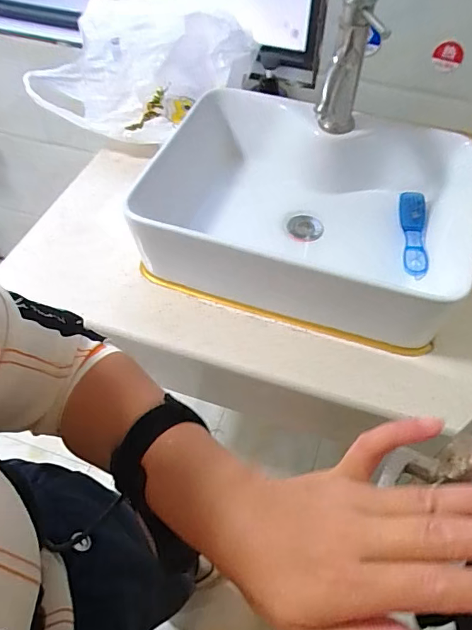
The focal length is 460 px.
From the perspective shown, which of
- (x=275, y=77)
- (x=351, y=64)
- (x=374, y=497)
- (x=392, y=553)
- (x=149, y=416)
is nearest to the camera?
(x=392, y=553)

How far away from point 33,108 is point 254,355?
884 millimetres

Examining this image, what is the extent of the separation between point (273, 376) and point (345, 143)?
43.2 centimetres

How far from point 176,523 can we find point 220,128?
74.4cm

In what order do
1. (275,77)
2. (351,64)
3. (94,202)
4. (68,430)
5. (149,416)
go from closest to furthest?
(149,416), (68,430), (351,64), (94,202), (275,77)

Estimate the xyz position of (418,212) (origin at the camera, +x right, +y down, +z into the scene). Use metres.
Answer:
(0.310, -0.174, 0.777)

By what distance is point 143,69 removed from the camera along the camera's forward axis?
0.802 m

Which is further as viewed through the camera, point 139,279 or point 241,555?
point 139,279

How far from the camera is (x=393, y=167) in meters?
0.817

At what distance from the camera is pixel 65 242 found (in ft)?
2.467

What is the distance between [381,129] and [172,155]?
35.8 centimetres

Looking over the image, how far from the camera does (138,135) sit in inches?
33.77

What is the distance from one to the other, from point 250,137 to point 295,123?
9.0 cm

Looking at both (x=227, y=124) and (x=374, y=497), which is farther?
(x=227, y=124)

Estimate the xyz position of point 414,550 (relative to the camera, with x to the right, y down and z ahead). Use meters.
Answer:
(0.078, 0.103, 0.199)

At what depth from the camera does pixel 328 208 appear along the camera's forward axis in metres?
0.845

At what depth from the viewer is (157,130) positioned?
85.1 cm

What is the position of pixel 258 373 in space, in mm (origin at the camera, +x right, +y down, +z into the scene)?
(32, 81, 644)

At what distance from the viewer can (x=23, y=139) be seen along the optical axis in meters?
1.210

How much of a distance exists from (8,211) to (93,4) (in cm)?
74.3

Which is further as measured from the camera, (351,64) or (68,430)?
(351,64)

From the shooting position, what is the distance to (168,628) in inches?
43.92

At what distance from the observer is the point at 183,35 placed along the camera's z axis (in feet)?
2.605
